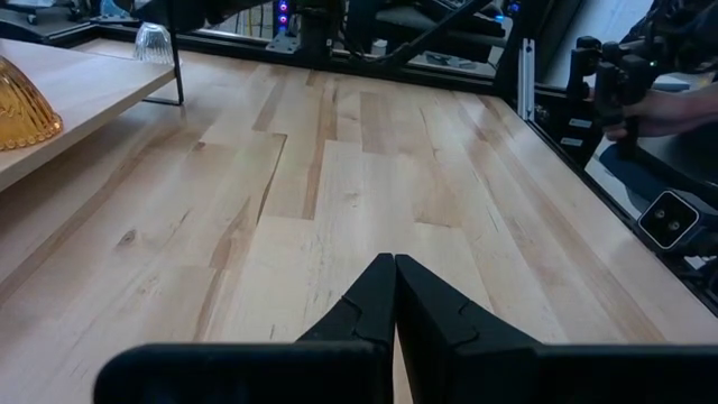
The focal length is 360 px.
the camera and the point at 641,278 less than 70 centimeters apart? Yes.
The point at 54,195 — depth (centimeters)? Round it. Number only. 24
quick check: the point at 462,195 or the point at 581,322 closer to cam? point at 581,322
Distance of the point at 611,185 from the lens (centimeters)? Round it. Number only. 41
